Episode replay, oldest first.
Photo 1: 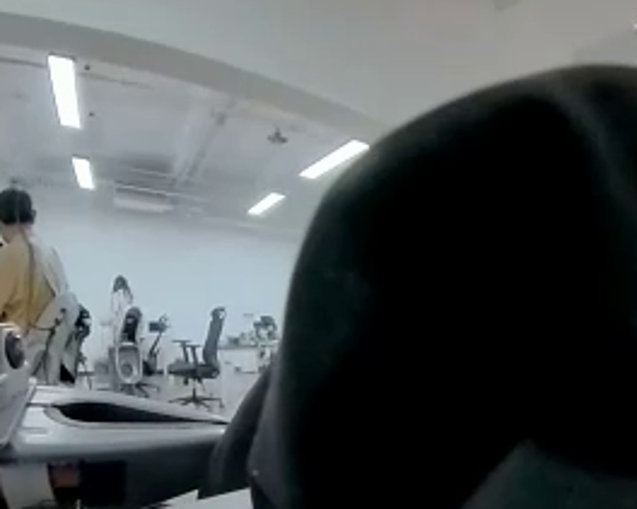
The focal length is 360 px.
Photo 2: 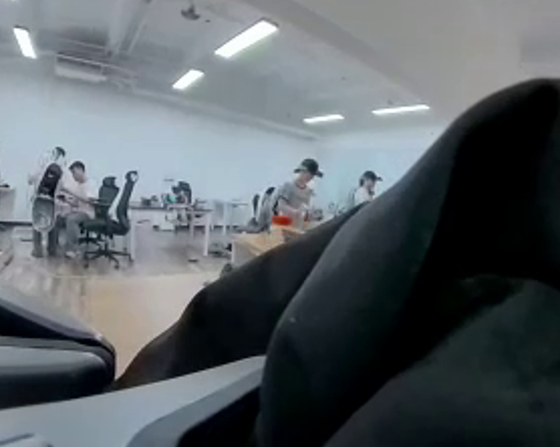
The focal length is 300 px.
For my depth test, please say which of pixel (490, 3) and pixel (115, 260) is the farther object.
pixel (115, 260)
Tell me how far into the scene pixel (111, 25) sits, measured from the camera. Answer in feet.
roughly 13.1 feet
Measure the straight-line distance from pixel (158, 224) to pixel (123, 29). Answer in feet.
roughly 10.5 feet
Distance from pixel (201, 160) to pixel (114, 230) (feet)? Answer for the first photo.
roughly 5.6 feet
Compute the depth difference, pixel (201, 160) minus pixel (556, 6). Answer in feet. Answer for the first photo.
roughly 10.9 feet
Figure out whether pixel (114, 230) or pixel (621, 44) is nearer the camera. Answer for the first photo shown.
pixel (621, 44)
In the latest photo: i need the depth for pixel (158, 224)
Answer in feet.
roughly 18.0 feet
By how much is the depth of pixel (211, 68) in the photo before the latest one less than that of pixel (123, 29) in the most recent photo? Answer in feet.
8.8 feet
